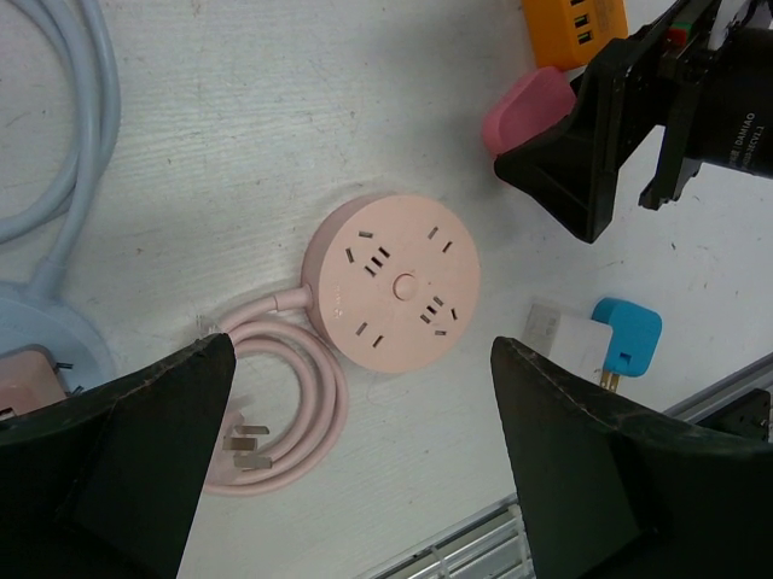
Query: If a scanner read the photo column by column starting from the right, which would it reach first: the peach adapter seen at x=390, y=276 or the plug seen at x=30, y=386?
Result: The peach adapter.
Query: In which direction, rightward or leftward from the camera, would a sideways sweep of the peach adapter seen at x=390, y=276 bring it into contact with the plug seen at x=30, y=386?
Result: Leftward.
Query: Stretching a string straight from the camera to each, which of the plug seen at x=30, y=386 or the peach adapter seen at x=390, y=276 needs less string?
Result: The plug.
